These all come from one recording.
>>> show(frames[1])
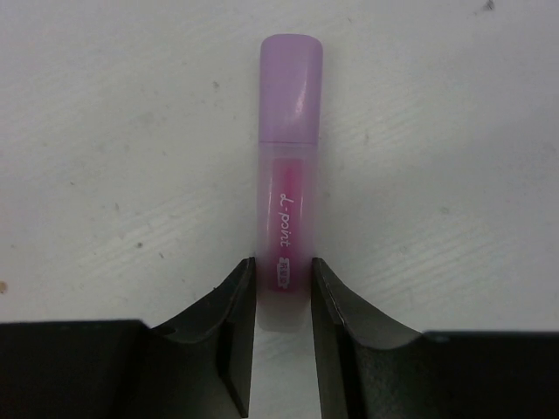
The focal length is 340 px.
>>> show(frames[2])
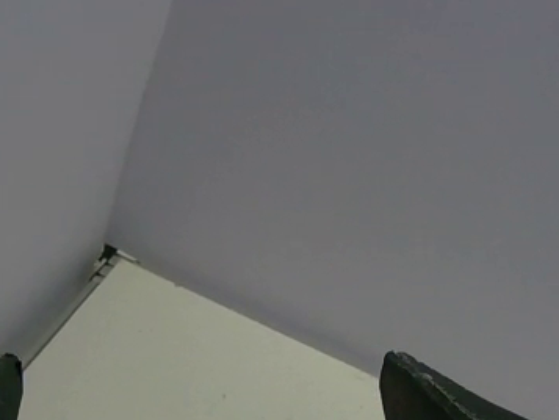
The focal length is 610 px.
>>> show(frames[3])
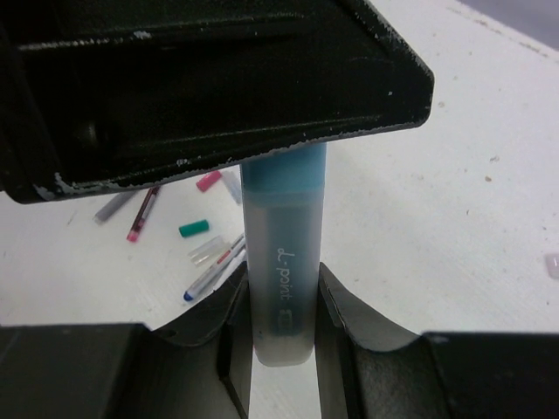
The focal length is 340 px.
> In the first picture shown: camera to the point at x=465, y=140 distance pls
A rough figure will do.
14 centimetres
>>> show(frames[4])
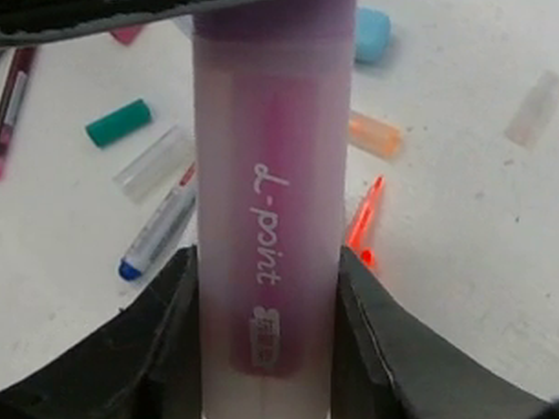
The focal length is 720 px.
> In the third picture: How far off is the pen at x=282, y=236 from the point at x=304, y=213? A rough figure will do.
1 centimetre
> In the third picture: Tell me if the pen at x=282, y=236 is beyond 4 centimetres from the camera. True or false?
true
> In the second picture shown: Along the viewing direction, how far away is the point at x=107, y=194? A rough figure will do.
80 centimetres
